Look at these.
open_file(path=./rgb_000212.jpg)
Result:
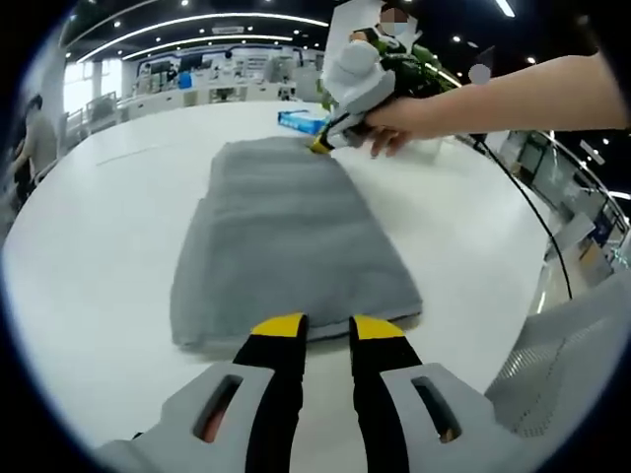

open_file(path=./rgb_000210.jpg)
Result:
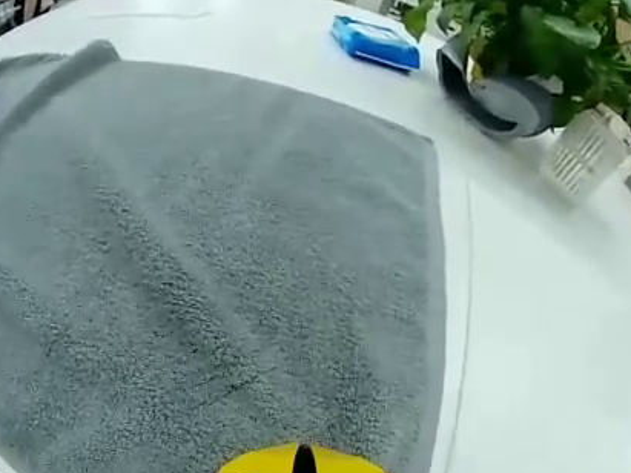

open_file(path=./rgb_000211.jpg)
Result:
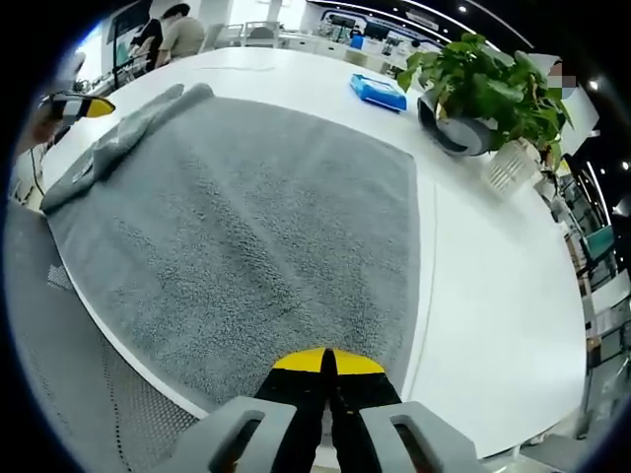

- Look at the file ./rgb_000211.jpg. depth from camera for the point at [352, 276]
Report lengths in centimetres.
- Roughly 14.6 centimeters from the viewpoint.
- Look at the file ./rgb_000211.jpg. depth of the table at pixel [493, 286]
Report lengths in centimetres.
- Roughly 18.6 centimeters.
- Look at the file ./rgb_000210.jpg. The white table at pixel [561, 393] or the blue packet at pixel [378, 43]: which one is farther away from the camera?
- The blue packet is the more distant one.
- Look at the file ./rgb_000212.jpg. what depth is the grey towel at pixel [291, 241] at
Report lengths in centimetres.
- 17.5 centimeters or so.
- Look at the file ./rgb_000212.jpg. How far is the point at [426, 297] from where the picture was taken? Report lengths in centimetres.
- Somewhere near 16.9 centimeters.
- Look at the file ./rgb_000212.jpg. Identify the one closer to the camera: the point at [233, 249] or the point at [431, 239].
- Should be the point at [233, 249].
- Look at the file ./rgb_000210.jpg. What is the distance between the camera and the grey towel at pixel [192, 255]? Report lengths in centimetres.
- Approximately 14.5 centimeters.
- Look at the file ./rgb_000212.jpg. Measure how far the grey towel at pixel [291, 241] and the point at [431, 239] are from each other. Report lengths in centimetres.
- Close to 17.3 centimeters.
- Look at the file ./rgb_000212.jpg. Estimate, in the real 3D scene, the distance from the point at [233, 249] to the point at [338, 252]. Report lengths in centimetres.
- Straight line: 8.7 centimeters.
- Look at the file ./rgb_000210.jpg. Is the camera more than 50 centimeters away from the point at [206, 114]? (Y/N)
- N
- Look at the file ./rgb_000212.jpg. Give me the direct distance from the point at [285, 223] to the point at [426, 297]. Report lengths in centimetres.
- Close to 14.7 centimeters.
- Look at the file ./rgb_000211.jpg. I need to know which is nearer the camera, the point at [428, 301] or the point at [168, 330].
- The point at [168, 330], it seems.
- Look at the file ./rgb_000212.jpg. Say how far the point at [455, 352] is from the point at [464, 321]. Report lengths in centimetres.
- About 3.7 centimeters apart.
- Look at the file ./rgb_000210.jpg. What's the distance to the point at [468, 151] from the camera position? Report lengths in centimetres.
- 31.5 centimeters from the camera.
